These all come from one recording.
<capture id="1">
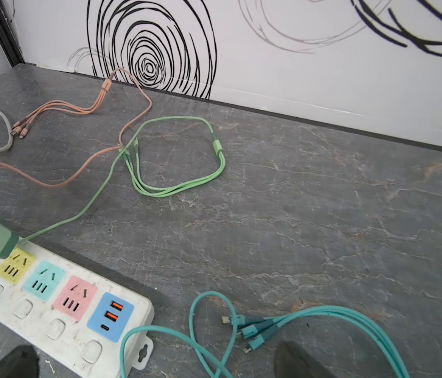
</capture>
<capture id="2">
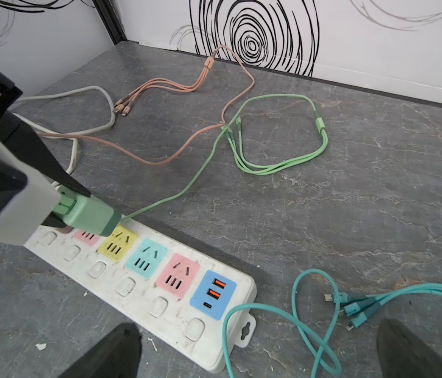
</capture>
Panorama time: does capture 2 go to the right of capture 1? No.
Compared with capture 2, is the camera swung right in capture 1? Yes.
